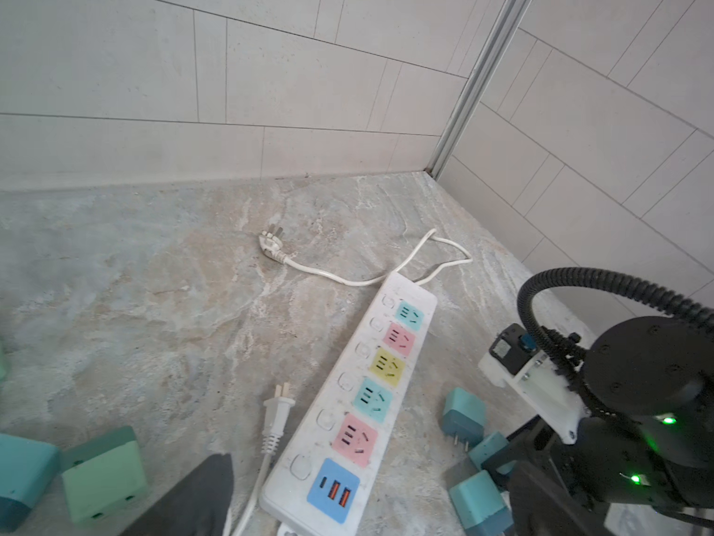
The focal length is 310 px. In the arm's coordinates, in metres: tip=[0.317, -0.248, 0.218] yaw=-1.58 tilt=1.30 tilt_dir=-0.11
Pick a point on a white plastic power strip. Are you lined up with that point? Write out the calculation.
White plastic power strip: at (316, 493)
Going straight down, the gripper lands: below the picture
Gap right in the picture ≈ 0.016 m
Gap up in the picture ≈ 0.037 m
Picture right, in the arm's axes = (cos(yaw), sin(yaw)) = (cos(-1.58), sin(-1.58)) = (-0.009, -1.000)
Picture up, in the arm's axes = (-sin(yaw), cos(yaw)) = (1.000, -0.009)
Move = gap right × picture right + gap up × picture up = 0.016 × (-0.009, -1.000) + 0.037 × (1.000, -0.009) = (0.037, -0.016) m
New position = tip + move = (0.317, -0.248) + (0.037, -0.016) = (0.354, -0.264) m
Distance to move = √(0.037² + (-0.016)²) = 0.040 m
Lined up (within 0.02 m)? 0.040 ≥ 0.02, so no
